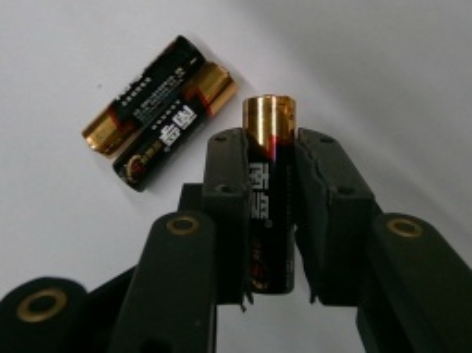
Operator: To get the AA battery seen at (149, 93) centred in the shot as soon as possible, should the camera turn left or right?
A. right
B. left
Robot: B
Operator: If a sheet were pulled sideways across the picture so it covered the AA battery seen at (149, 93) before the black-and-copper battery seen at (269, 109), which side would it come from, right or left?
A. right
B. left
Robot: B
